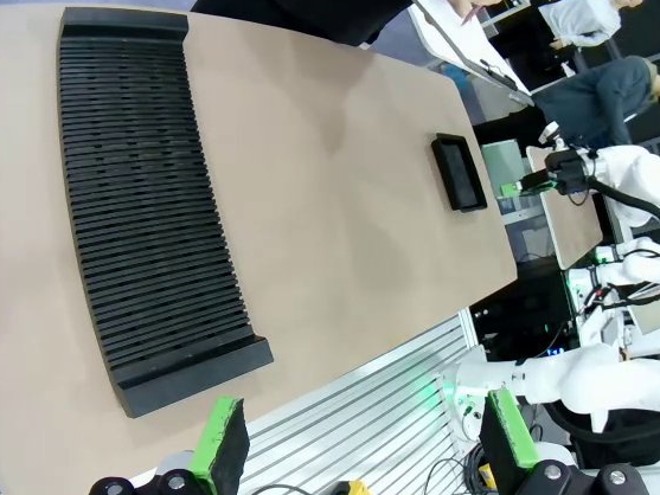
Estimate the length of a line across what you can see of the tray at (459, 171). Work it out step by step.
Real span ≈ 18.8 cm
Opposite edges: (445, 134), (470, 209)
Apparent span = √((470 - 445)² + (209 - 134)²) = 79 px
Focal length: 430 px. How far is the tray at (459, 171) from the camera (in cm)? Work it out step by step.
Depth = focal length × real span / apparent span = 430 × 18.8 / 79 = 102.3 cm
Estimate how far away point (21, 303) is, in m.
0.321
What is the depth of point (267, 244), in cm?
56.9
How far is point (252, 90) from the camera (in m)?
0.597
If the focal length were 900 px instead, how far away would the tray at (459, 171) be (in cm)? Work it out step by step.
Depth = focal length × real span / apparent span = 900 × 18.8 / 79 = 214.2 cm
